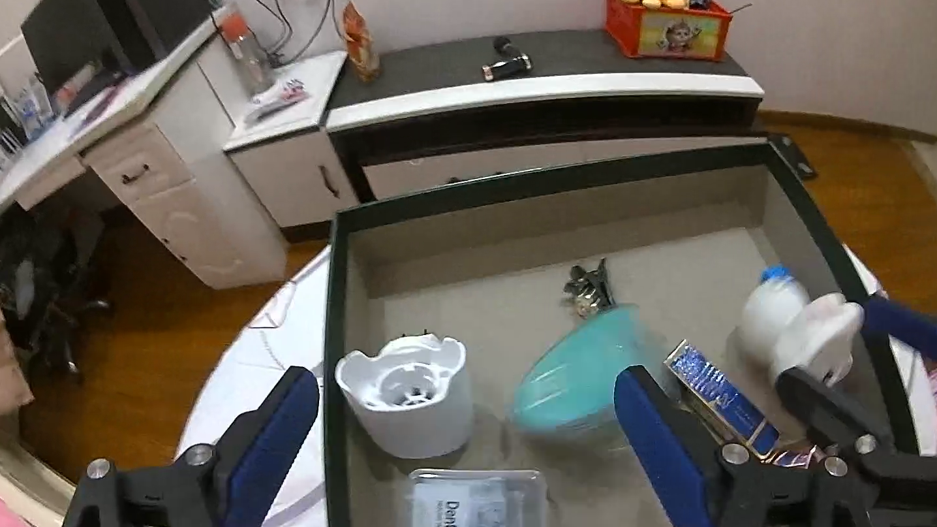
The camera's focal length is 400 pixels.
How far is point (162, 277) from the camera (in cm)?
128.2
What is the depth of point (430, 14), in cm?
101.6
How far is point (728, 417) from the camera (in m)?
0.15
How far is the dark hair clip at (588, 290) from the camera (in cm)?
22.6
